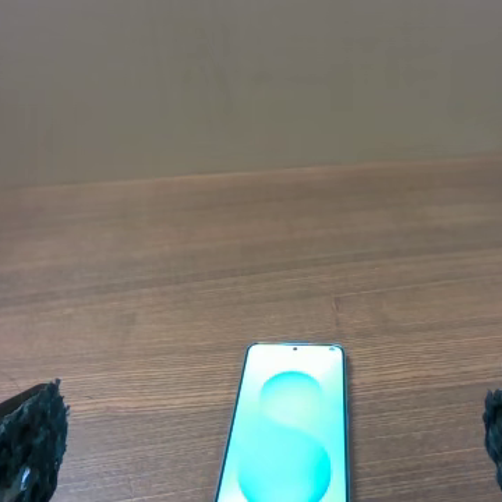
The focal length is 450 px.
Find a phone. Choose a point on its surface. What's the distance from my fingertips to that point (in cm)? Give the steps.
Where the fingertips would meet: pixel (281, 412), depth ≈ 9.5 cm
Phone: pixel (287, 441), depth ≈ 26.4 cm
Forward = object depth - fingertip depth = 26.4 - 9.5 = 16.9 cm
Right of the fingertips ≈ 0.2 cm
Down from the fingertips ≈ 7.7 cm
Straight-line distance = √(forward² + right² + down²) = √(16.9² + 0.2² + 7.7²) = 18.6 cm
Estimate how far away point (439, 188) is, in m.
0.54
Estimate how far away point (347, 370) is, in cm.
31.1
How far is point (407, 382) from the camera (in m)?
0.30
